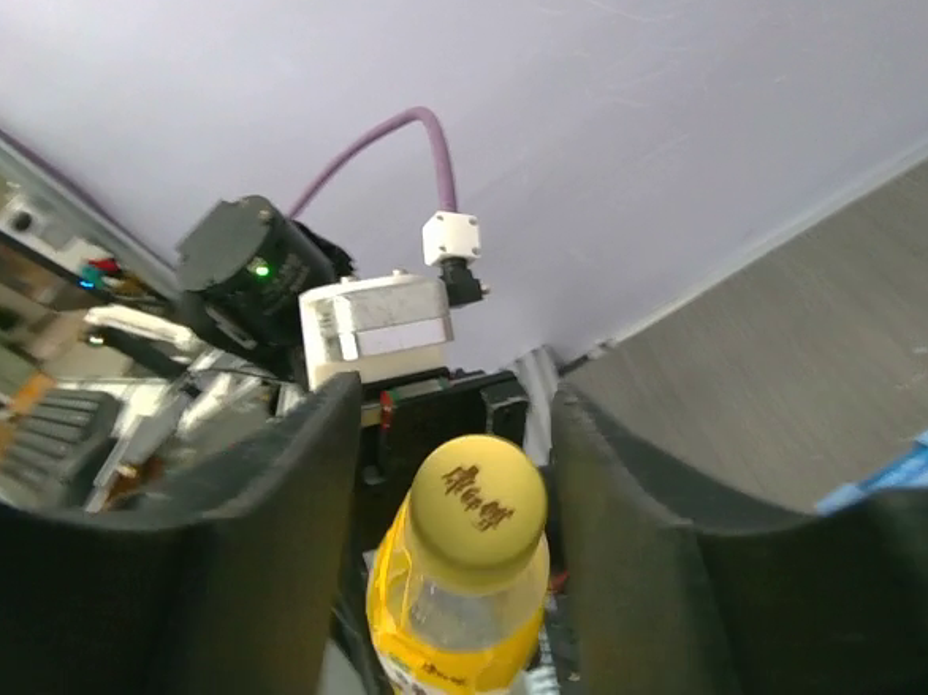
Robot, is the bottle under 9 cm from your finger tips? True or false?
true
